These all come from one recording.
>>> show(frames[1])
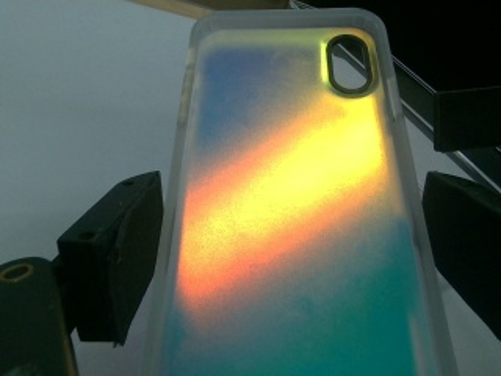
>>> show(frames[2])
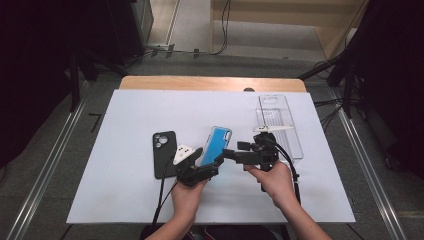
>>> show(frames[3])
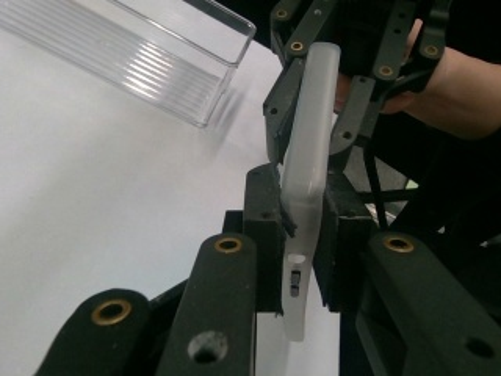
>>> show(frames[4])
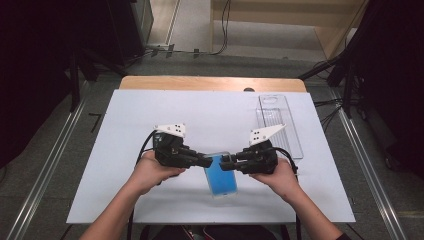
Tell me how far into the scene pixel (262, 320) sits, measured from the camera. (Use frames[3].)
0.232 metres

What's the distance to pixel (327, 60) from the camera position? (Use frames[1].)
0.115 metres

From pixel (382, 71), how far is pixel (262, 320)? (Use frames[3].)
0.174 metres

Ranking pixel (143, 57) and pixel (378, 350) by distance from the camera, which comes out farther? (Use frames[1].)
pixel (143, 57)

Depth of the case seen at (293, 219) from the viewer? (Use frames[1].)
0.086 metres

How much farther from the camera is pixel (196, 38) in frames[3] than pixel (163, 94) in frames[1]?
0.162 metres

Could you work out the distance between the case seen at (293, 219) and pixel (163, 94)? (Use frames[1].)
0.199 metres

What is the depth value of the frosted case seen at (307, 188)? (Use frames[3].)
0.086 metres

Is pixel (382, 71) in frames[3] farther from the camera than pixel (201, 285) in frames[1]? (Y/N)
Y

